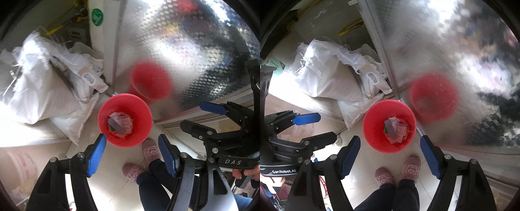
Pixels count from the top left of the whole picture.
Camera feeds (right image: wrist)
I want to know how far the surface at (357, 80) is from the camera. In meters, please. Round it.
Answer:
0.49
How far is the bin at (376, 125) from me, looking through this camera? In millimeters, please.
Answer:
491
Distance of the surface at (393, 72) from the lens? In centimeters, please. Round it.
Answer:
32
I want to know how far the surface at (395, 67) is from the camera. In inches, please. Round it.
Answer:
10
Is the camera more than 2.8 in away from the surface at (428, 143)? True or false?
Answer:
true
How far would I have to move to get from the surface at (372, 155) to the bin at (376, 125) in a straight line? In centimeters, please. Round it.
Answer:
23
